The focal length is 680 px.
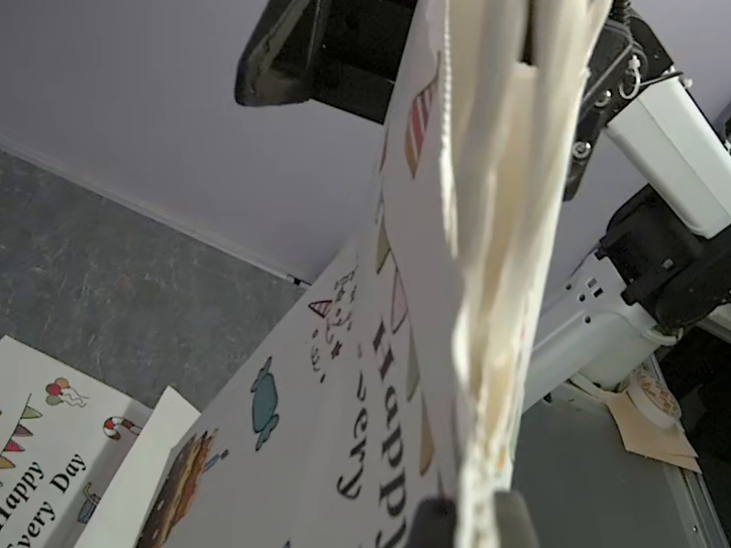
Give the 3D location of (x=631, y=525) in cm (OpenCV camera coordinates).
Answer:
(34.0, 29.0, 88.3)

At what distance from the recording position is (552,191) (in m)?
0.104

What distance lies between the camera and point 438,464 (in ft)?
0.317

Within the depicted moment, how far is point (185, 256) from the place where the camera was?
809mm

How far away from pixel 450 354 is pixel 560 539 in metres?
0.788

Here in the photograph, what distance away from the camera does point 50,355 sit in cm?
65.4

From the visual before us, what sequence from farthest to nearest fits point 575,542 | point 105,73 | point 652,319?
point 575,542 > point 105,73 > point 652,319

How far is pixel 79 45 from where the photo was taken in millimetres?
731

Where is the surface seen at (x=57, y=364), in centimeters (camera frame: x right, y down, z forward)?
(-25.9, 6.6, 64.5)

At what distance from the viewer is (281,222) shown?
845mm

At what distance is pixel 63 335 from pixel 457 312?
2.099 feet

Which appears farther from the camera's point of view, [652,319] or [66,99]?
[66,99]

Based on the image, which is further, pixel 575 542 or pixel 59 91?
pixel 575 542

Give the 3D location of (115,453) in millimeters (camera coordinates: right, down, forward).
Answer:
(-198, 130, 619)

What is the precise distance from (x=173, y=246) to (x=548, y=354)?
0.451m

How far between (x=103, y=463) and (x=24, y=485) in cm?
5.6

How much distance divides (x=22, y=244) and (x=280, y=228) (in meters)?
0.268

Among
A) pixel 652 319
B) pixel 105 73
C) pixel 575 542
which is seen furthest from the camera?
pixel 575 542

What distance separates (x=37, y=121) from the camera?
78.2cm

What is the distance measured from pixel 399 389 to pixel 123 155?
2.476 ft

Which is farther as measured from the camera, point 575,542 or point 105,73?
point 575,542

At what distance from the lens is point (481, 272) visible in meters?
0.103

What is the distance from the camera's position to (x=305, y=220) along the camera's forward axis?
0.845 meters
